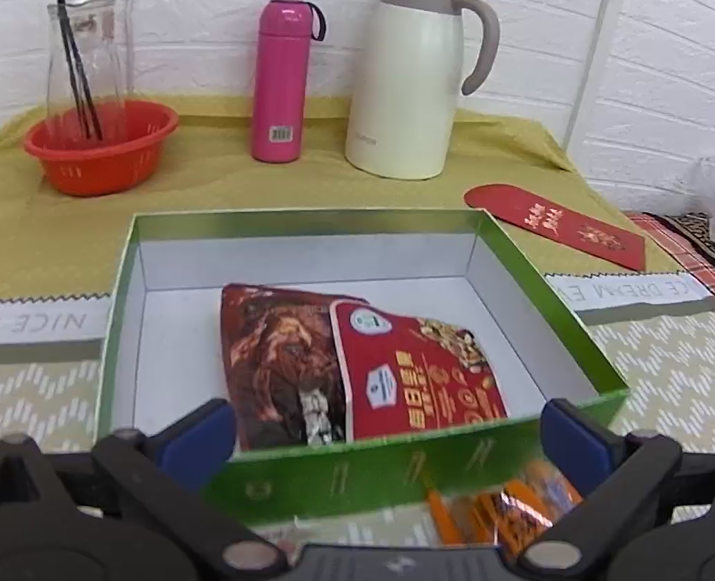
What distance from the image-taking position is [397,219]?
39.9cm

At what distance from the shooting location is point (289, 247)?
38.9 centimetres

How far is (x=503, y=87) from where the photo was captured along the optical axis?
70.3 cm

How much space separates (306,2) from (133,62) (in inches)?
9.20

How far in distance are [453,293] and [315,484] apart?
24.1 centimetres

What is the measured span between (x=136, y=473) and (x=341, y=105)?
643mm

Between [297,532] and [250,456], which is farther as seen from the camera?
[297,532]

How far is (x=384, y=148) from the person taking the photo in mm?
605

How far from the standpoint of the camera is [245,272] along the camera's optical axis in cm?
39.2

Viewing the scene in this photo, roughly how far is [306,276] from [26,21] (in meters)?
0.516

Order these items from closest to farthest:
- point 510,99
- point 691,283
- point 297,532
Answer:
point 297,532
point 691,283
point 510,99

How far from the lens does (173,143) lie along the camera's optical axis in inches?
24.11

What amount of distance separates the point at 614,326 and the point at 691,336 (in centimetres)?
8.9

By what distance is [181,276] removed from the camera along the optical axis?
1.252ft

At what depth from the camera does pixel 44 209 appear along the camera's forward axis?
0.468 metres

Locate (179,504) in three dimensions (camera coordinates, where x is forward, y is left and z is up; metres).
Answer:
(0.073, 0.029, -0.034)

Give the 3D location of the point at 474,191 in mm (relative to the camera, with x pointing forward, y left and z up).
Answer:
(615, -142, 122)

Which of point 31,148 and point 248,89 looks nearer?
point 31,148

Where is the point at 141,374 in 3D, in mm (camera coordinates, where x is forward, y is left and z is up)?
(315, 142, -55)

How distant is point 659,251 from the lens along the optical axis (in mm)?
552

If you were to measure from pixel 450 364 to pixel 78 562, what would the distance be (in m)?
0.297

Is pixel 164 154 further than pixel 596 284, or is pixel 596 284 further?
pixel 164 154

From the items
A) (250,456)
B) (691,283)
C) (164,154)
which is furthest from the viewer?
(164,154)
